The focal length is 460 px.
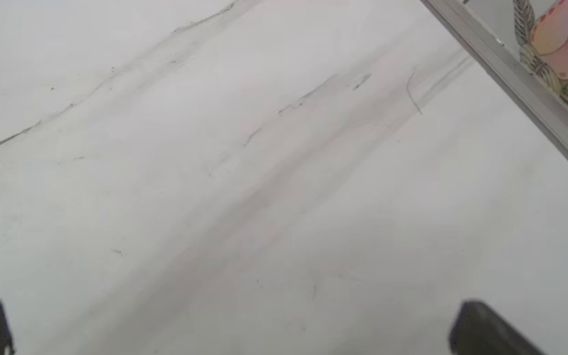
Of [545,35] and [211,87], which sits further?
[545,35]

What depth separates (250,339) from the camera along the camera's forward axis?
19.0cm

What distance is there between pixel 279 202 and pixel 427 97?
0.347 ft

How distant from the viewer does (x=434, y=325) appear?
197 millimetres

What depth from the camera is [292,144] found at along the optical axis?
242mm

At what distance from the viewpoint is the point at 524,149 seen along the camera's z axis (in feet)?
0.803

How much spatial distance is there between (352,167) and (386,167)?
16 mm

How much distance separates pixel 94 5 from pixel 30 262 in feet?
0.613

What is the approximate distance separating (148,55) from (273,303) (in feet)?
0.539

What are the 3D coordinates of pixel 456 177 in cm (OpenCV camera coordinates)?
(8.0, -0.3, 23.5)

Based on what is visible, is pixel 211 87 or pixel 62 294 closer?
pixel 62 294

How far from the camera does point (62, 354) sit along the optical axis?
18.3 centimetres

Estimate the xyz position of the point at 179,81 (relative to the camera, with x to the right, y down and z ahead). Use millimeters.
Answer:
(-64, -55, 265)

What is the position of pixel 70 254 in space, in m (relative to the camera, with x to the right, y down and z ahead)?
(-0.096, 0.031, 0.204)

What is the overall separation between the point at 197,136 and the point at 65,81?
95mm

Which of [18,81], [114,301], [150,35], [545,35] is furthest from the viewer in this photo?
[545,35]

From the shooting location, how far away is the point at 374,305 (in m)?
0.200

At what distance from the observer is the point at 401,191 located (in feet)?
0.751

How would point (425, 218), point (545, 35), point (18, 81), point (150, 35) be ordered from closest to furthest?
point (425, 218) → point (18, 81) → point (150, 35) → point (545, 35)

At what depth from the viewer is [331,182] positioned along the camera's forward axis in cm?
23.1

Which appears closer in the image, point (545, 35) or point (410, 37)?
point (410, 37)

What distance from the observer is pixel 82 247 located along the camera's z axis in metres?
0.206

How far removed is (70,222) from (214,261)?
2.81 inches
